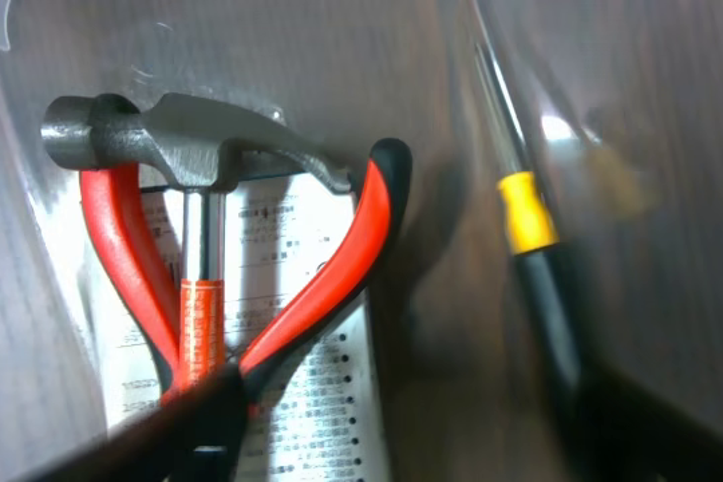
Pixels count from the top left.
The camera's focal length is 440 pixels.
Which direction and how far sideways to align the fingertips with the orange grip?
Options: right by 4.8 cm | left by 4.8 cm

left by 4.8 cm

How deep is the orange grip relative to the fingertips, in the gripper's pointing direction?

1.2 cm

